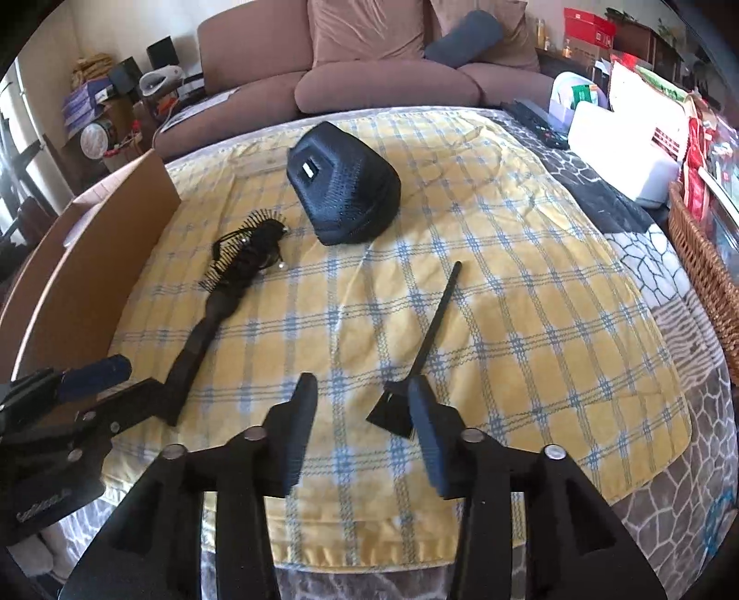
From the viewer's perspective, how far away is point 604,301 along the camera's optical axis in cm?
16.5

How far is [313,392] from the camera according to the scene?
0.360 ft

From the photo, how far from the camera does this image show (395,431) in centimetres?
13.8

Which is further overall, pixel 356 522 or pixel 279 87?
pixel 279 87

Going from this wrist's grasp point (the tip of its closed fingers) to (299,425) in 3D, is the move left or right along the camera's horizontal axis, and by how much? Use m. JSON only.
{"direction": "left", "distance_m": 0.022}

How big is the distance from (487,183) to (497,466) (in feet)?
0.90

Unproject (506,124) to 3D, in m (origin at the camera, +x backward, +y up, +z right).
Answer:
(-0.368, 0.312, 0.247)

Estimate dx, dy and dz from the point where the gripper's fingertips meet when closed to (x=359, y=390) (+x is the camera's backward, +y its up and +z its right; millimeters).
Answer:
(-25, -11, -3)

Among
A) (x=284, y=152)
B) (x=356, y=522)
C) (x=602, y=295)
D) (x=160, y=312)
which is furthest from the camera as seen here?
(x=284, y=152)

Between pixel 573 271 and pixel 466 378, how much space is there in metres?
0.14

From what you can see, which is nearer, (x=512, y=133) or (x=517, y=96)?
(x=512, y=133)

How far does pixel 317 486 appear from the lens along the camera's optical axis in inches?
4.94

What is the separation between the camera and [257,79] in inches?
38.78

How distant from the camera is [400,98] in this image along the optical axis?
2.406 ft

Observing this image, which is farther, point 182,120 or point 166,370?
point 182,120

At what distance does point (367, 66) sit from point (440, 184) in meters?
0.90

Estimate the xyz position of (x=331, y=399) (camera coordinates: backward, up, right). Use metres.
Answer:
(-0.153, -0.052, -0.018)

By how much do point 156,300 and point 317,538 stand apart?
0.755ft

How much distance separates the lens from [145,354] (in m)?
0.18

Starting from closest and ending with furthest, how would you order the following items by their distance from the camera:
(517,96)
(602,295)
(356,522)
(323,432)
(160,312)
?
(356,522) < (323,432) < (602,295) < (160,312) < (517,96)

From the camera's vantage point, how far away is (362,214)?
0.622ft

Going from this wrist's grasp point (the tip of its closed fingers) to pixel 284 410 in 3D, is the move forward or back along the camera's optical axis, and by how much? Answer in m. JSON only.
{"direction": "back", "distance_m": 0.040}

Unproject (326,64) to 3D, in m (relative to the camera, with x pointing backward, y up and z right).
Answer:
(-0.877, 1.029, -0.154)

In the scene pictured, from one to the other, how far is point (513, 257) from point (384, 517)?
0.20 meters

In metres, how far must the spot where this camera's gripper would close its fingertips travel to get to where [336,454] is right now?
0.04

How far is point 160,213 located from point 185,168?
186 mm

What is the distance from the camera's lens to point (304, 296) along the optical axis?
0.20 meters
